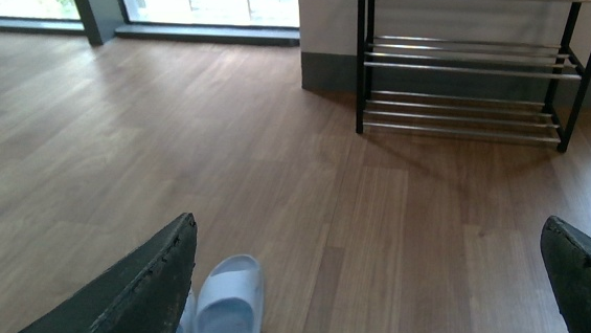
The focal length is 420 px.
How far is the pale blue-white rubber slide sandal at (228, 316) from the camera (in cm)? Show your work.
Actual size: about 9.4 cm
Edge pixels: (196, 316), (262, 318)
Size in pixels = sqrt((262 - 196)^2 + (318 - 316)^2) = 66 px
Depth = focal length * actual size / size in pixels = 420 * 9.4 / 66 = 59.8 cm
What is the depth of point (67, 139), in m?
1.030
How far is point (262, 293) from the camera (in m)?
0.660
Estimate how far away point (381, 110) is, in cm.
115.7
